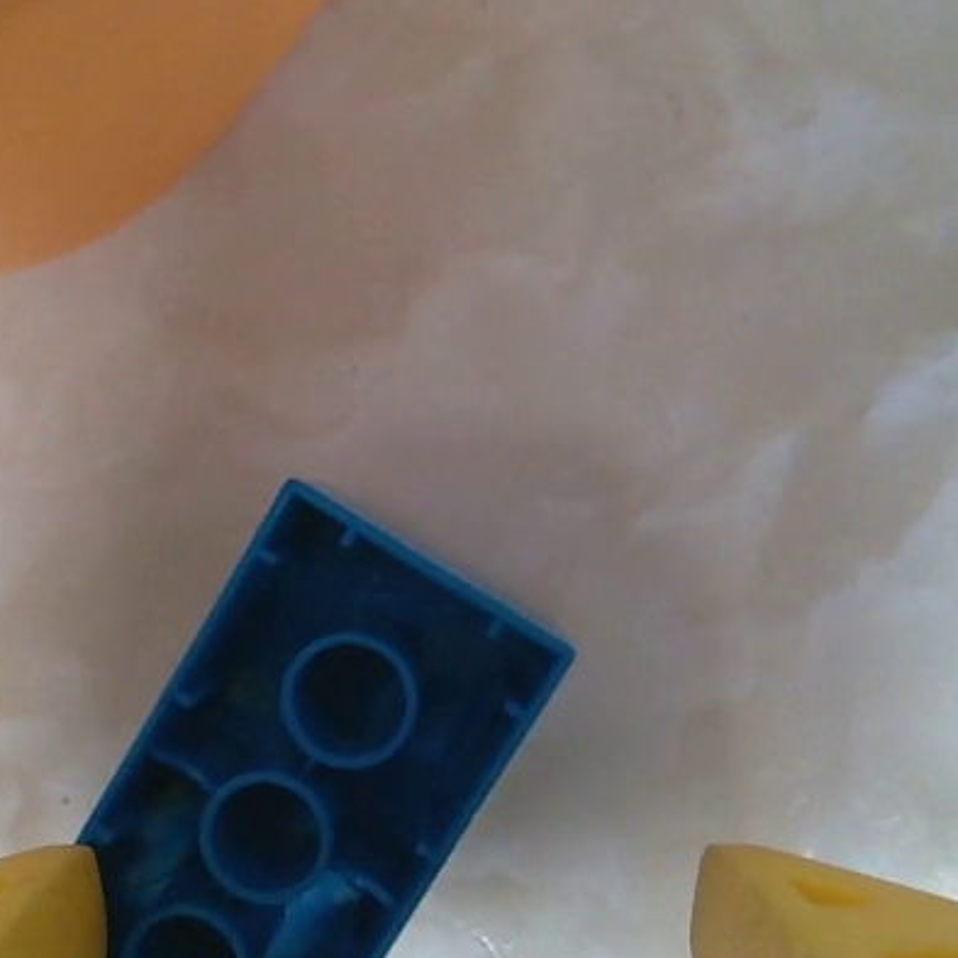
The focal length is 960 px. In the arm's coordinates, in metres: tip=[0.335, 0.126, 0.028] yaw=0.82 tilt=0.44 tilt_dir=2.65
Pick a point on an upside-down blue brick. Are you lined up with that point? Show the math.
Upside-down blue brick: pixel (320, 766)
Where the gripper would land: (399, 894)
Error right in the picture ≈ -0.007 m
Error up in the picture ≈ 0.014 m
Picture right, in the arm's axes = (cos(yaw), sin(yaw)) = (cos(0.82), sin(0.82)) = (0.682, 0.731)
Picture up, in the arm's axes = (-sin(yaw), cos(yaw)) = (-0.731, 0.682)
Move = error right · picture right + error up · picture up = -0.007 · (0.682, 0.731) + 0.014 · (-0.731, 0.682) = (-0.015, 0.004) m
Target = tip + move = (0.335, 0.126) + (-0.015, 0.004) = (0.320, 0.130) m
Length of the move = √((-0.015)² + 0.004²) = 0.016 m
Lined up (within 0.02 m)? 0.016 < 0.02, so yes
